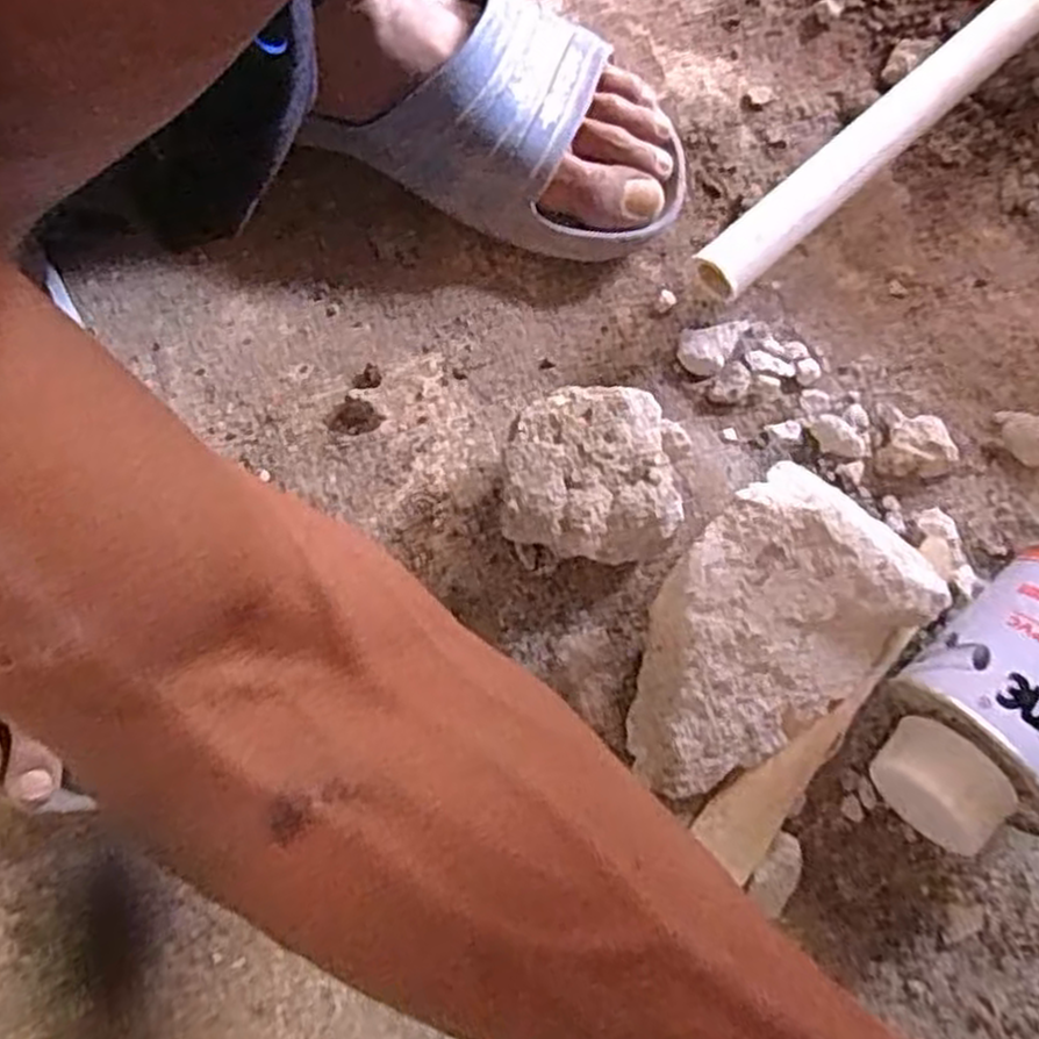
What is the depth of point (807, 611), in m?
0.319
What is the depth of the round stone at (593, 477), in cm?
38.0
